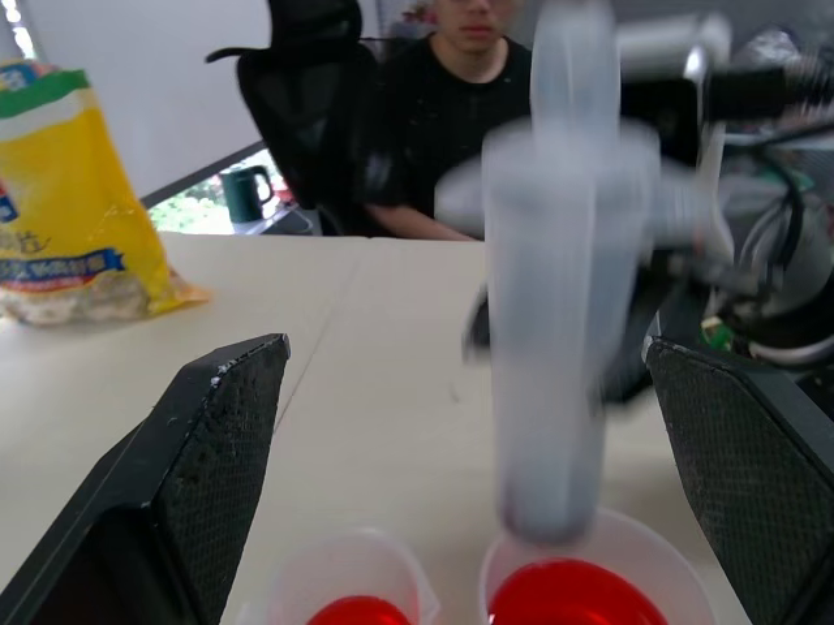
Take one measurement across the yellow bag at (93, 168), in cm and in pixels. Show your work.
Real size ≈ 23.3 cm
Opposite edges: (88, 84), (103, 319)
Size in the image = sqrt((103 - 88)^2 + (319 - 84)^2) = 235 px
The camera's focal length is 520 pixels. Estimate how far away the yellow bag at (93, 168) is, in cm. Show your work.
Distance from the camera = focal length * real size / size in the image = 520 * 23.3 / 235 = 51.6 cm
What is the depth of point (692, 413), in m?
0.084
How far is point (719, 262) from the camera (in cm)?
17.5
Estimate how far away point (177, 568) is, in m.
0.061
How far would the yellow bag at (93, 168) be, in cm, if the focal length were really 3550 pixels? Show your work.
Distance from the camera = focal length * real size / size in the image = 3550 * 23.3 / 235 = 352.0 cm
